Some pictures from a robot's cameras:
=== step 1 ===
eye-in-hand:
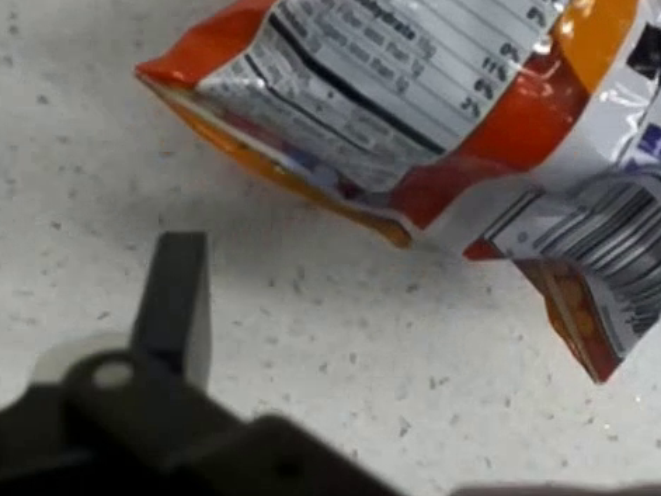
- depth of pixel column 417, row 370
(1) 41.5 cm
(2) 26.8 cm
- (2) 26.8 cm
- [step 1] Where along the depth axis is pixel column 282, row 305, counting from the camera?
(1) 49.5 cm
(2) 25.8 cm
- (2) 25.8 cm
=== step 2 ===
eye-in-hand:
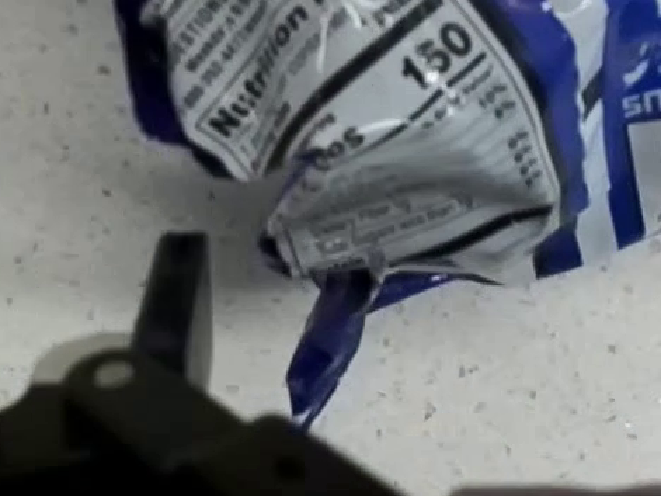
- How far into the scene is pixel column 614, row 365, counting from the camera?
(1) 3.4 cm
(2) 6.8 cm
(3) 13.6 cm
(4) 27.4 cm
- (4) 27.4 cm
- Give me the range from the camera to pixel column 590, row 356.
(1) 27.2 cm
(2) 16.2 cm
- (1) 27.2 cm
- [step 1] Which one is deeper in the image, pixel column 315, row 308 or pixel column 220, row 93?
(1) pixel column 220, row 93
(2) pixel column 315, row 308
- (2) pixel column 315, row 308
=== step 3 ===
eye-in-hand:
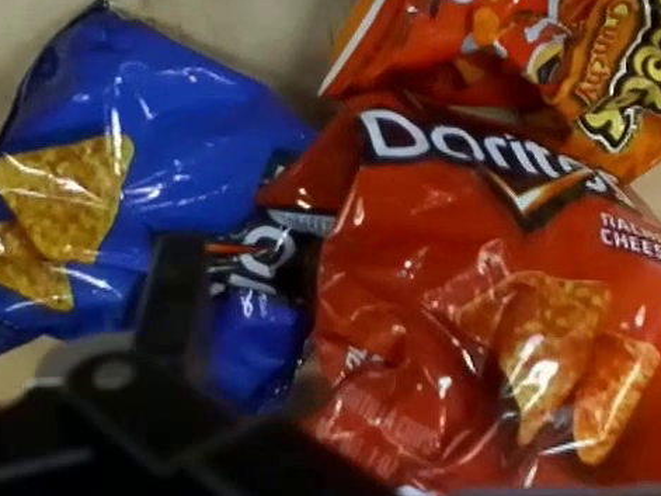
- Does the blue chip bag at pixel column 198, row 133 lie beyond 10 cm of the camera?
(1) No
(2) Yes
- (2) Yes
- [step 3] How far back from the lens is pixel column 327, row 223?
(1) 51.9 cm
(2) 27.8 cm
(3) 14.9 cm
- (2) 27.8 cm
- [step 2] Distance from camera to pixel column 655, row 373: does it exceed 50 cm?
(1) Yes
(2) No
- (2) No
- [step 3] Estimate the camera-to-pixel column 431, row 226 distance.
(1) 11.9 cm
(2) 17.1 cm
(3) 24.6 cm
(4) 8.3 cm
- (3) 24.6 cm
